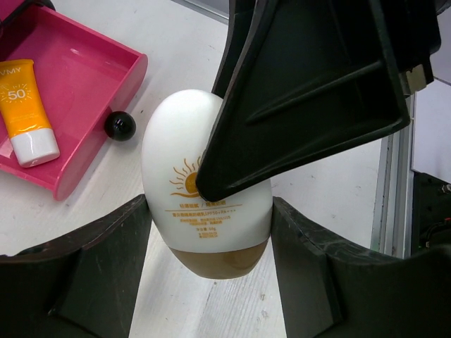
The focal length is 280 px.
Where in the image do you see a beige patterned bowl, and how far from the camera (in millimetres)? Beige patterned bowl not visible.
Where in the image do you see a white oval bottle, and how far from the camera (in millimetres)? column 190, row 162, 116 mm
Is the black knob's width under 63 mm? Yes.
